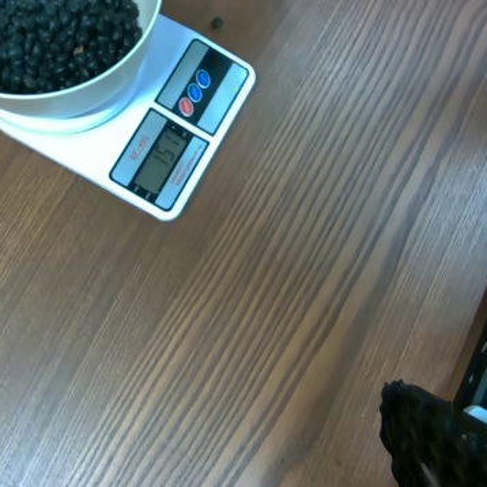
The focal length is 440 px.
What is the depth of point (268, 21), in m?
0.396
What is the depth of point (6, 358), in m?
0.336
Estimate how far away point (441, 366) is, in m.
0.351
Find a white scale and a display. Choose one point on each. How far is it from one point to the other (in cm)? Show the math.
White scale: at (139, 147), depth ≈ 34.6 cm
Display: at (163, 157), depth ≈ 35.0 cm
Offset in the image plane ≈ 2.0 cm
Depth offset = 35.0 - 34.6 = 0.4 cm
Distance = sqrt(offset in the image plane^2 + depth offset^2) = sqrt(2.0^2 + 0.4^2) = 2.0 cm
